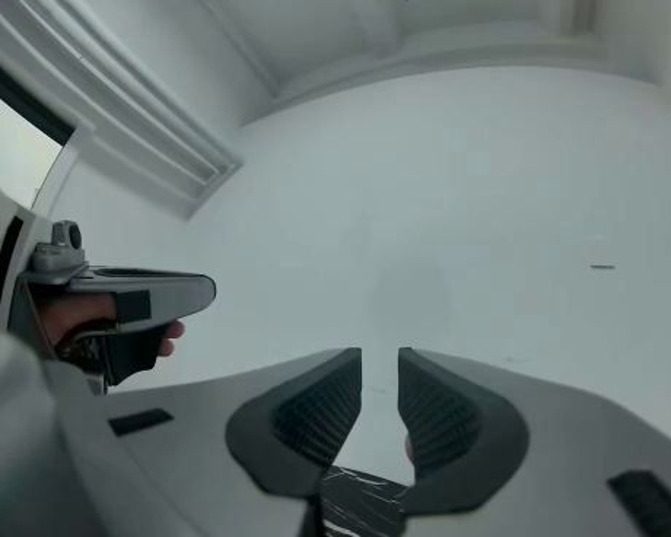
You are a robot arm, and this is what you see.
The image puts point [274, 114] at a depth of 141.1 cm.
The image puts point [190, 197] at a depth of 152.1 cm.
The image puts point [286, 213] at a depth of 99.1 cm.
The image puts point [333, 79] at a depth of 143.1 cm.
